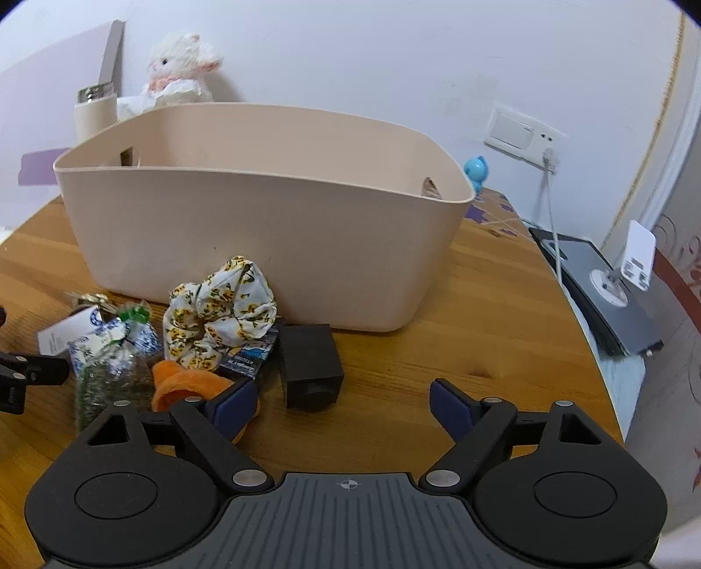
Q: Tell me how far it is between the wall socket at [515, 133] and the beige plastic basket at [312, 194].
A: about 55.8 cm
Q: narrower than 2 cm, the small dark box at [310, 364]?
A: no
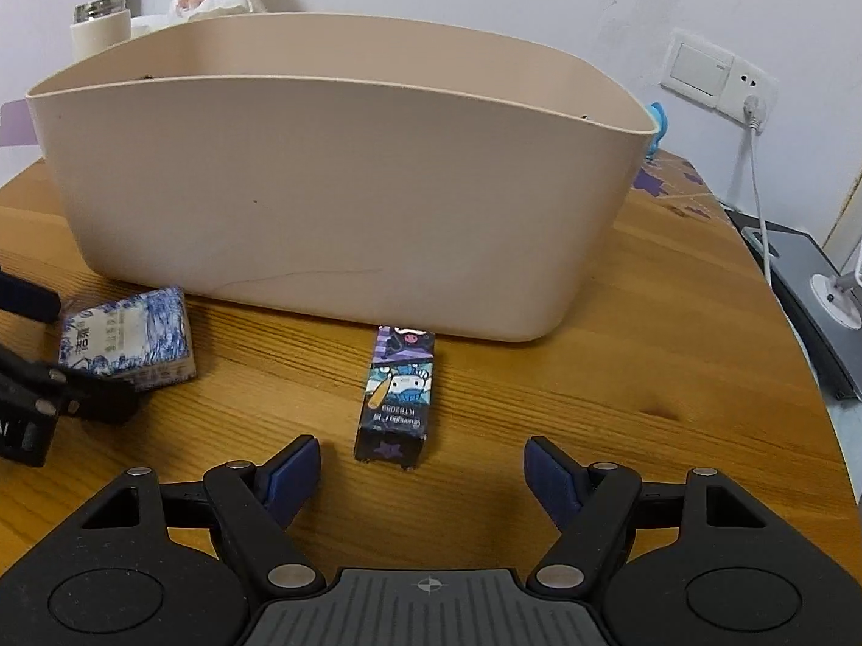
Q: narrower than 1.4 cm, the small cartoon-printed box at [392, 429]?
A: no
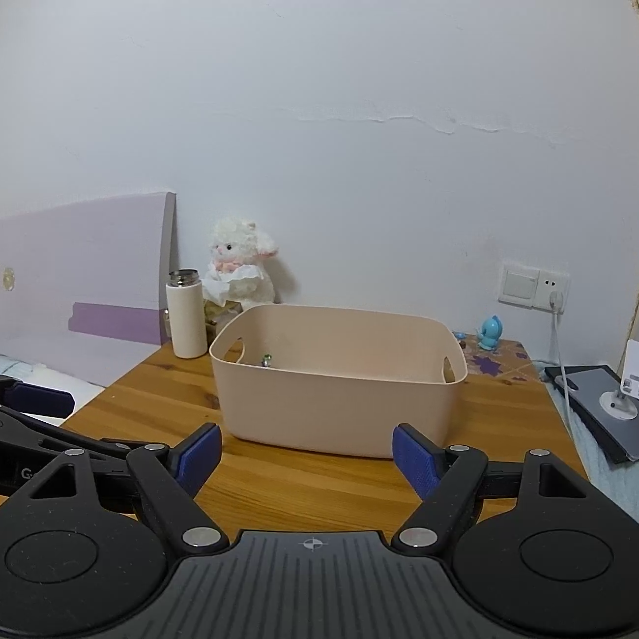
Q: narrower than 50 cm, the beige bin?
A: yes
